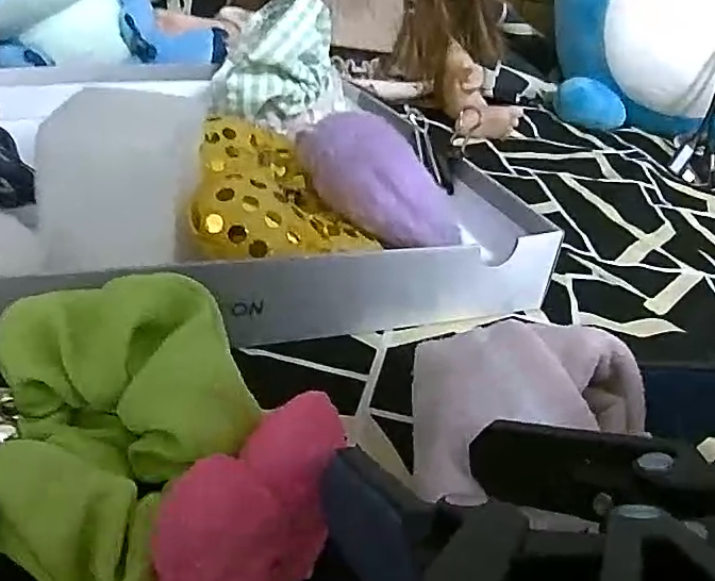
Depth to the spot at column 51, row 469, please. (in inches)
It's 5 inches away.
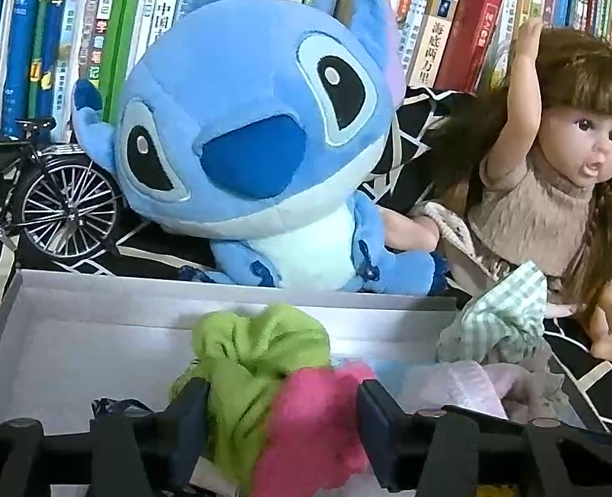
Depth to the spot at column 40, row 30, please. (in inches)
It's 11 inches away.
